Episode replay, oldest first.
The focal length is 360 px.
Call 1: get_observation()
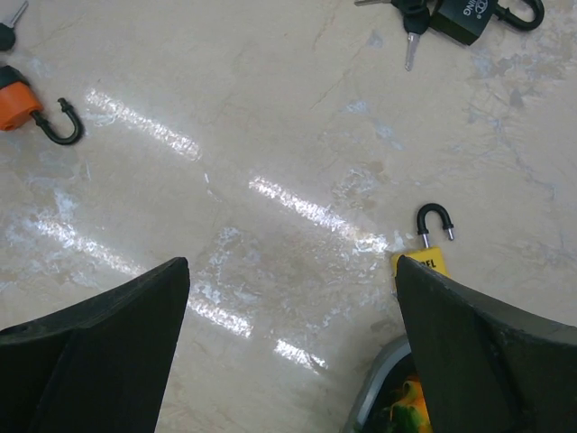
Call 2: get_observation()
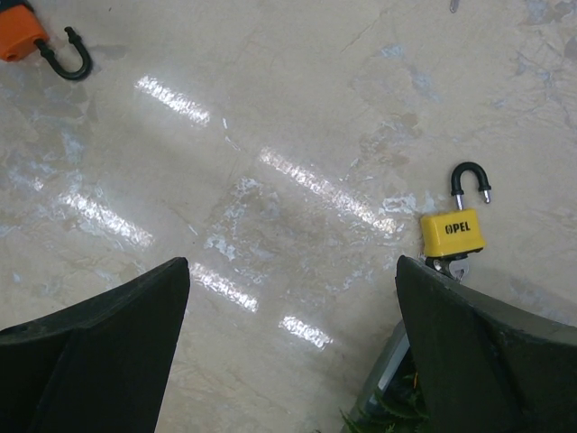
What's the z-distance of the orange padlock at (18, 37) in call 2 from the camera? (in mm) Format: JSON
{"value_mm": 287}
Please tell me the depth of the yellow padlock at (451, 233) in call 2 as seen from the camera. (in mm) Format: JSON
{"value_mm": 296}
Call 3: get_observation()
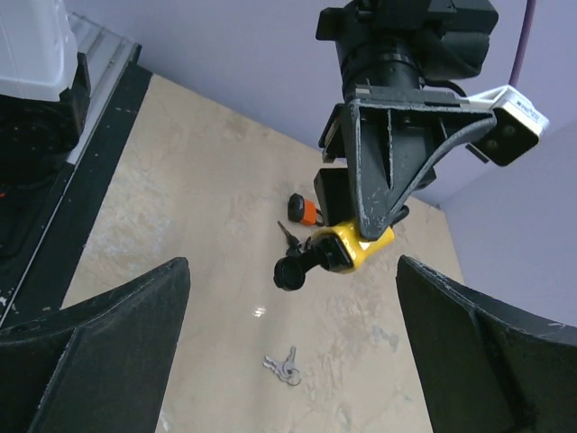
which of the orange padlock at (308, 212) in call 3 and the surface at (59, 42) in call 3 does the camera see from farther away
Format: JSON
{"value": "orange padlock at (308, 212) in call 3"}
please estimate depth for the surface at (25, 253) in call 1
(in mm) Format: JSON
{"value_mm": 335}
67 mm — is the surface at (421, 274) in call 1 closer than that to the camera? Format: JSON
{"value": false}
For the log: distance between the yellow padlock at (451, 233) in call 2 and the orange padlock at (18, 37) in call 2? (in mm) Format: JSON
{"value_mm": 392}
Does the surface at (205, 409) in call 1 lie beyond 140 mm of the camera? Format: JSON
{"value": true}
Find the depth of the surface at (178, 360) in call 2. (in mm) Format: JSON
{"value_mm": 327}
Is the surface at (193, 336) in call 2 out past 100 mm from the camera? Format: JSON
{"value": true}
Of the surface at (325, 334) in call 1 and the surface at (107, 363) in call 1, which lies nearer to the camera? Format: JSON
{"value": "surface at (107, 363) in call 1"}
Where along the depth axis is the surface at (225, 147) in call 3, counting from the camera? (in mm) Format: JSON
{"value_mm": 568}
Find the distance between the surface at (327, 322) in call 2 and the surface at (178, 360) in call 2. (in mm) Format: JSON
{"value_mm": 143}
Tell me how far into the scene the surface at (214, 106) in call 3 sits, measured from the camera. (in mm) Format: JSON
{"value_mm": 600}
